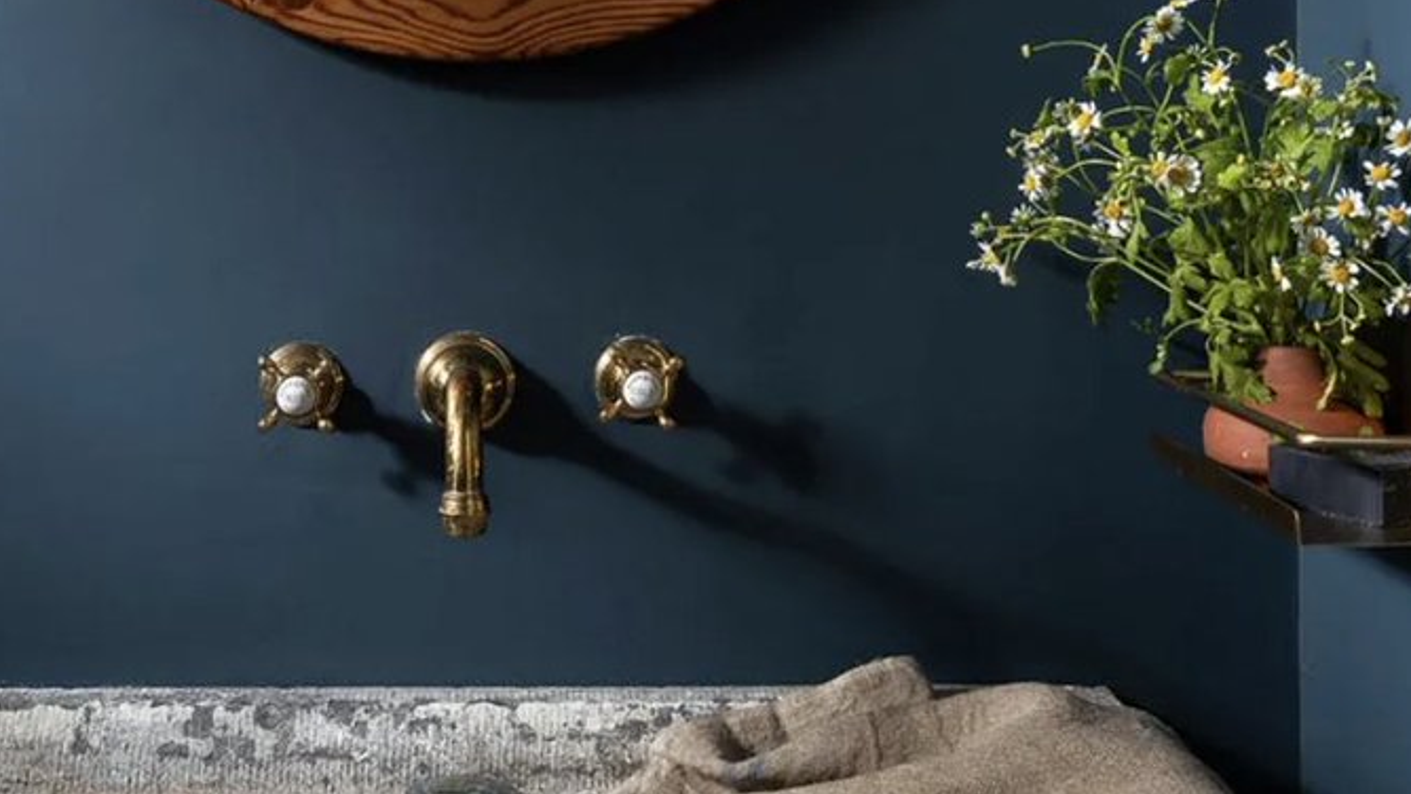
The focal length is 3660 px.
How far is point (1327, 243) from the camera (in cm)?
196.7
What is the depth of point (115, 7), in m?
2.163
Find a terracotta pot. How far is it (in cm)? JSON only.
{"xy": [1287, 406], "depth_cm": 198.5}
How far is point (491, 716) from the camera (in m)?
2.126
